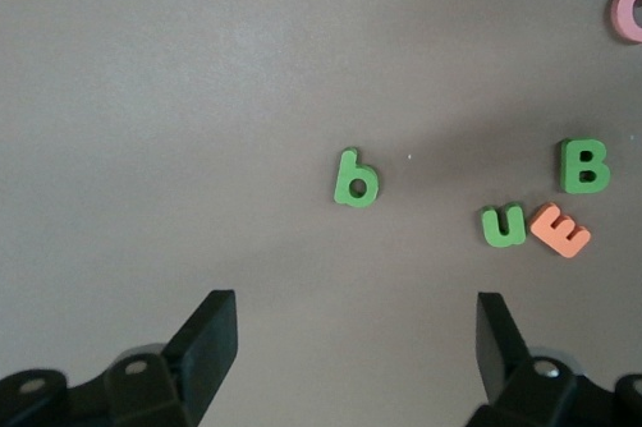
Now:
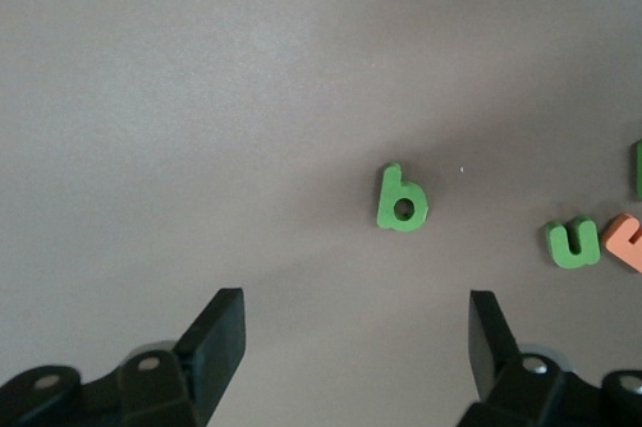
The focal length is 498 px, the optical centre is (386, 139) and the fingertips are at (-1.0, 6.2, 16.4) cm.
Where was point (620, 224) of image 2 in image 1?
[544, 211]
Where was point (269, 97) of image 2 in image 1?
[247, 86]
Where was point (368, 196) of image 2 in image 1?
[328, 175]
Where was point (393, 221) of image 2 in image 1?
[348, 198]
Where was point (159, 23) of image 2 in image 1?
[156, 18]
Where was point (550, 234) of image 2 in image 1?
[483, 216]
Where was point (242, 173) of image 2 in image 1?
[222, 150]
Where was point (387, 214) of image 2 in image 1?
[343, 192]
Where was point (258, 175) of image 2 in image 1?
[236, 153]
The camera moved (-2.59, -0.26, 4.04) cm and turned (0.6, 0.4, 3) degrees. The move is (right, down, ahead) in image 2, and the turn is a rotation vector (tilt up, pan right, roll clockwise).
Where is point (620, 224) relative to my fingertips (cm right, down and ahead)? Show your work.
In image 1: (544, 211)
Lens distortion: small
Without the rotation = (544, 211) rotated by (-0.6, -0.4, -3) degrees = (544, 208)
Shift in x = 544 - 620 = -76 px
Pixels from centre = 544 - 386 = 158 px
Depth = (focal length * move right - pixels from centre * move ahead) / shift = (498 * (-2.59) - 158 * 4.04) / (-76) = (-1289.82 - 638.32) / (-76) = -1928.14 / (-76) = 25.4 cm
Right of the camera ≈ 12.1 cm
Down from the camera ≈ 4.4 cm
From the fingertips = (right, down, depth) - fingertips = (12.1, 4.4, 25.4) - (-1.0, 6.2, 16.4) = (13.1, -1.8, 9.0) cm
Between the fingers? no
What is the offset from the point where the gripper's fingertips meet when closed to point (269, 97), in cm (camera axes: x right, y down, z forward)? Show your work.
In image 1: (247, 86)
Lens distortion: small
Without the rotation = (247, 86) rotated by (-0.6, -0.4, -3) degrees = (241, 99)
Shift in x = 241 - 269 = -28 px
Pixels from centre = 241 - 386 = -145 px
Depth = (focal length * move right - pixels from centre * move ahead) / shift = (498 * (-2.59) - (-145) * 4.04) / (-28) = (-1289.82 - (-585.8)) / (-28) = -704.02 / (-28) = 25.1 cm
Right of the camera = (x - centre x) * depth / focal length = (269 - 386) * 25.1 / 498 = -5.9 cm
Down from the camera = (y - centre y) * depth / focal length = (97 - 139) * 25.1 / 498 = -2.1 cm
From the fingertips = (right, down, depth) - fingertips = (-5.9, -2.1, 25.1) - (-1.0, 6.2, 16.4) = (-4.9, -8.3, 8.7) cm
Between the fingers? no
